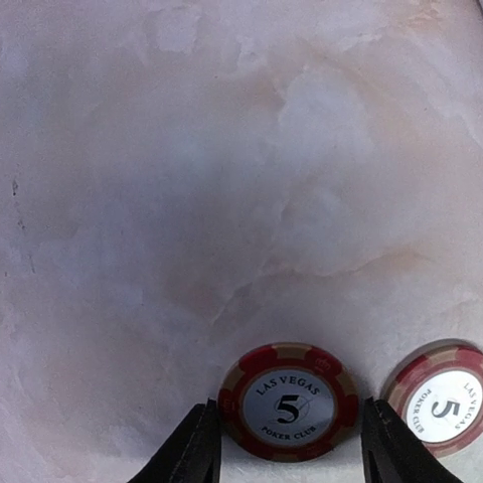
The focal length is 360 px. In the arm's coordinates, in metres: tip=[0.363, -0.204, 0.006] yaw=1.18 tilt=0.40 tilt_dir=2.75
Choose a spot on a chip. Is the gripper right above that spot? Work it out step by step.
Chip: at (288, 403)
Where the gripper would land: (290, 418)
Error right in the image ~ 0.000 m
Error up in the image ~ 0.006 m
Image right, in the arm's axes = (cos(yaw), sin(yaw)) = (cos(1.18), sin(1.18)) = (0.381, 0.925)
Image up, in the arm's axes = (-sin(yaw), cos(yaw)) = (-0.925, 0.381)
Move = error right * image right + error up * image up = 0.000 * (0.381, 0.925) + 0.006 * (-0.925, 0.381) = (-0.006, 0.002) m
New position = tip + move = (0.363, -0.204) + (-0.006, 0.002) = (0.357, -0.202) m
Length of the move = sqrt((-0.006)**2 + 0.002**2) = 0.006 m
Lined up (within 0.02 m)? 0.006 < 0.02, so yes
